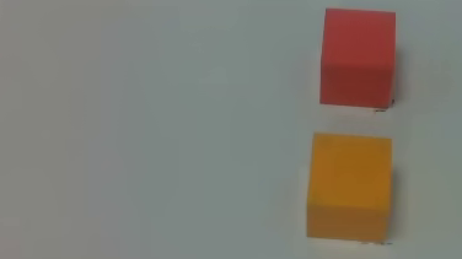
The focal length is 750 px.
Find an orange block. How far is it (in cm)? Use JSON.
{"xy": [349, 198], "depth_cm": 36.3}
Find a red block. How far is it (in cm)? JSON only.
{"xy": [359, 38], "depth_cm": 41.7}
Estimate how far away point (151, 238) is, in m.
0.390
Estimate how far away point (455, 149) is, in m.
0.428
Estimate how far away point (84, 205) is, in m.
0.399
